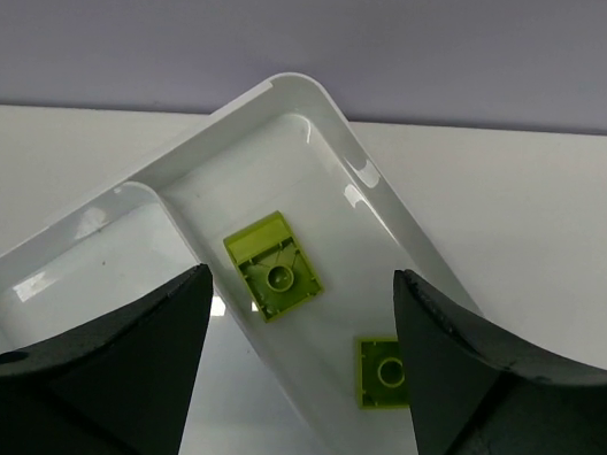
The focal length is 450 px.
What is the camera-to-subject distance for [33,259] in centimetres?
21.6

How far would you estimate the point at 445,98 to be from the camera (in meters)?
0.23

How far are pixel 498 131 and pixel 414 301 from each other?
0.17m

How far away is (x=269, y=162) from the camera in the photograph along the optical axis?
0.24 metres

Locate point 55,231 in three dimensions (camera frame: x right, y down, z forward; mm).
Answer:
(-111, 2, 205)

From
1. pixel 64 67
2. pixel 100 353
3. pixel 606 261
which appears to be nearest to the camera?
pixel 100 353

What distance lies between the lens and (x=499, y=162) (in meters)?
0.25

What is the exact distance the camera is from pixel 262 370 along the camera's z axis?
0.23 metres

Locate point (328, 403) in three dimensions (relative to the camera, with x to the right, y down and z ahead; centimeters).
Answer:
(1.2, 8.7, 22.3)

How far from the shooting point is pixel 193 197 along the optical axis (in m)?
0.24

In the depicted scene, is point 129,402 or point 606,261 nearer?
point 129,402

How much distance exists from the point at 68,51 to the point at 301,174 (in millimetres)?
122

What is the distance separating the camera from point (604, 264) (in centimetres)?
23.9

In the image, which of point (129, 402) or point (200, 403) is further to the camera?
point (200, 403)

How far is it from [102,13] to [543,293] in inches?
9.66

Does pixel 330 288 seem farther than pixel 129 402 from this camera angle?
Yes

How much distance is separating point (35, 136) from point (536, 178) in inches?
10.91

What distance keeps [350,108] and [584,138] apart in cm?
13.8

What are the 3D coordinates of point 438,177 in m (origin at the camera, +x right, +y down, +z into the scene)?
(0.074, -0.028, 0.245)

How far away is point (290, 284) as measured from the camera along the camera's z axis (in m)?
0.21

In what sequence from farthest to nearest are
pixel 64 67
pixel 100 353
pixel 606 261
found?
pixel 606 261
pixel 64 67
pixel 100 353

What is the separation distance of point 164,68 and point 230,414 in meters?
0.17

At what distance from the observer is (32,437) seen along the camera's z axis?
0.202 feet
